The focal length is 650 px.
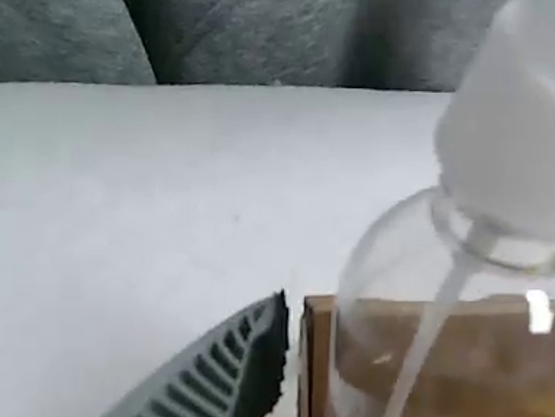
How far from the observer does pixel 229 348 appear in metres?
0.109

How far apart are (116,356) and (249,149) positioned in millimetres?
100

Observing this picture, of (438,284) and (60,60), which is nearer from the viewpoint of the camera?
(438,284)

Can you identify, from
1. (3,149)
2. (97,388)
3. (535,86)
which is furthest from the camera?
(3,149)

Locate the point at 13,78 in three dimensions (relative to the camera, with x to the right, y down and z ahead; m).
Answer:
(-0.121, -0.060, 0.314)

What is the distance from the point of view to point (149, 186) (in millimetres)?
241

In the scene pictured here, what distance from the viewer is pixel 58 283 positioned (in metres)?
0.208

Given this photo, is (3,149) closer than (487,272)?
No

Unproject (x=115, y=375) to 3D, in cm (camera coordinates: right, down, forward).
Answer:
(-4.3, 4.5, 18.3)

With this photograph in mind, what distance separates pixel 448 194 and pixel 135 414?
0.175ft

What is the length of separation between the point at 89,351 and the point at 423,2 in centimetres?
19.7

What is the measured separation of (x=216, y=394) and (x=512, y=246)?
1.87 inches

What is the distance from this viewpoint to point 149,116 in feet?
0.894

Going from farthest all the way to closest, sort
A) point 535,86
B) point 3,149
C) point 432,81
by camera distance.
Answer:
point 432,81, point 3,149, point 535,86

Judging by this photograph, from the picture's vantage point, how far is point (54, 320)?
0.197 m

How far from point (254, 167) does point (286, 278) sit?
5.7cm

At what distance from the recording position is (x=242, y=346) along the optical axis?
10.7 cm

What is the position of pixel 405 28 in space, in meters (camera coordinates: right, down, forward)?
(0.058, -0.082, 0.291)

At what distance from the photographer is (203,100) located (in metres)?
0.282

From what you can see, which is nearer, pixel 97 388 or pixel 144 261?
pixel 97 388

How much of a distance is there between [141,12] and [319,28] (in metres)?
0.084

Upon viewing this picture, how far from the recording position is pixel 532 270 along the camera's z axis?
89mm

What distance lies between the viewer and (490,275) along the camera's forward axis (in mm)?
91
